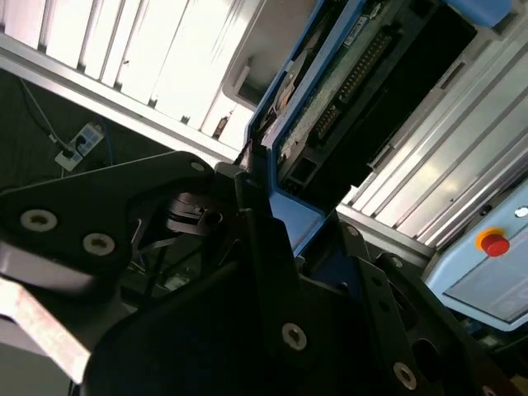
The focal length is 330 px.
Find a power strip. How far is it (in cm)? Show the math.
Position in the image: (92, 134)
Opposite edges: (72, 139), (86, 153)
Size in the image = √((86 − 72)² + (153 − 139)²) = 20 px
Real size ≈ 7.4 cm
Depth = focal length × real size / size in the image = 330 × 7.4 / 20 = 122.1 cm
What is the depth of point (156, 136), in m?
0.386
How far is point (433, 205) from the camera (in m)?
0.443
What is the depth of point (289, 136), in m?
0.144
